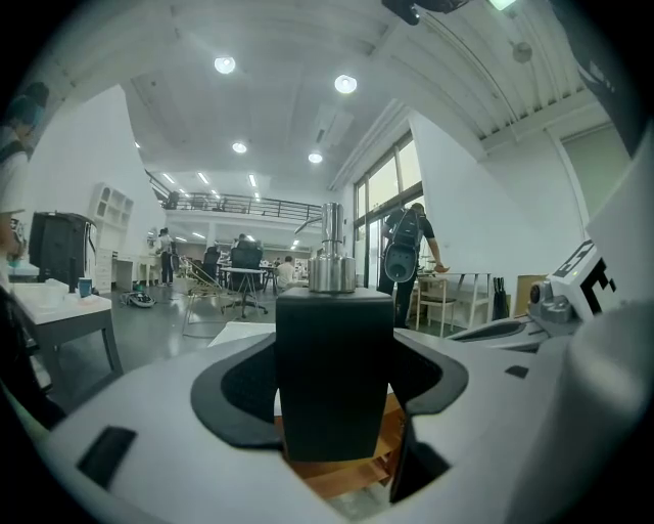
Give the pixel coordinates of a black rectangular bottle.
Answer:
(334,380)

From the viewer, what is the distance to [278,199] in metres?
6.431

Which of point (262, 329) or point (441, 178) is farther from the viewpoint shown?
point (441, 178)

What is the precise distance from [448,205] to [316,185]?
5948 millimetres

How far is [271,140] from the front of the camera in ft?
15.223

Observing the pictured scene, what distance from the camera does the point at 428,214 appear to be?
2549mm

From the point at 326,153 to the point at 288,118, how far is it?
188.8 cm

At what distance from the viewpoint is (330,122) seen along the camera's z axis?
12.451 feet

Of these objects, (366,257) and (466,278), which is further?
(366,257)

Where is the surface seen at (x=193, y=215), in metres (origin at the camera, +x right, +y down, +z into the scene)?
(-5.245, -1.708, 4.765)

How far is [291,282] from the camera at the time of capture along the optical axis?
3.148m

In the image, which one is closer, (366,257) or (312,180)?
(366,257)

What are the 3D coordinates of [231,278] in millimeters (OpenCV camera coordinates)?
(-1239, 250, 1776)

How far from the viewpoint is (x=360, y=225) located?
5561mm

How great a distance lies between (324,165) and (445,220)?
5251 millimetres

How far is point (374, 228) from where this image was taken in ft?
15.629

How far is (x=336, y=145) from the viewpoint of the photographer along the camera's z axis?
4.779 metres

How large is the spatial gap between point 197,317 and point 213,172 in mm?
7171
